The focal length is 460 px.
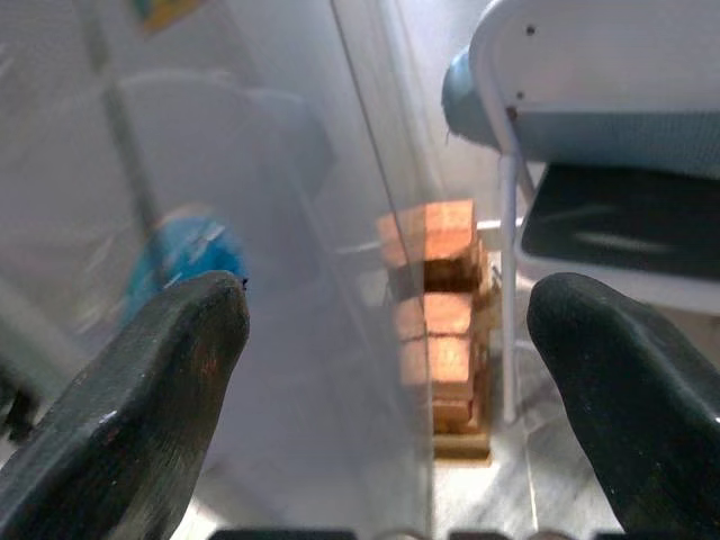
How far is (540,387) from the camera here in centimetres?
92.3

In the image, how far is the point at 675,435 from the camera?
0.060 m

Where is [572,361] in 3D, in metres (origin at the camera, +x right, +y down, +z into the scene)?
(0.040, 0.017, 0.086)

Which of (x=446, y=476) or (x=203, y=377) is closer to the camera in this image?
(x=203, y=377)

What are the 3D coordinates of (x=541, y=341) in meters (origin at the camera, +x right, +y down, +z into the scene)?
(0.039, 0.015, 0.097)

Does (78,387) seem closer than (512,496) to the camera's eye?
Yes

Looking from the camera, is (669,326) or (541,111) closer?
(669,326)

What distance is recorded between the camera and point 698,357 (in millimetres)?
65

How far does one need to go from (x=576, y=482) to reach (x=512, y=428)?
0.141 meters

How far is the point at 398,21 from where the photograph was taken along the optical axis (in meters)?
0.873

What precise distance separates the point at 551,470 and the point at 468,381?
0.766ft

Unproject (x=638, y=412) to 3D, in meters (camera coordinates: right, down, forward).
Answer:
(0.041, 0.021, 0.067)

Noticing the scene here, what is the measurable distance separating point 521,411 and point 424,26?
0.775 meters

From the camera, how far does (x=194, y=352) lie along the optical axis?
74 millimetres

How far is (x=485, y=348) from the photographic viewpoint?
94.9cm

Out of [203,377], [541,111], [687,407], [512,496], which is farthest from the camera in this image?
[512,496]

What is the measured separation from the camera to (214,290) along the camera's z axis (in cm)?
8.5

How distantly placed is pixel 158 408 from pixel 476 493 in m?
0.883

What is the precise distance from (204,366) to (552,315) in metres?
0.068

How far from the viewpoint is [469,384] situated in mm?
786

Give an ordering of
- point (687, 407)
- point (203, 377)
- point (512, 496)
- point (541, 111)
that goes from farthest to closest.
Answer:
point (512, 496), point (541, 111), point (203, 377), point (687, 407)

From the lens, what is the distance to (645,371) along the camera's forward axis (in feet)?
0.215

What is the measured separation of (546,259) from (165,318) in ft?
1.999
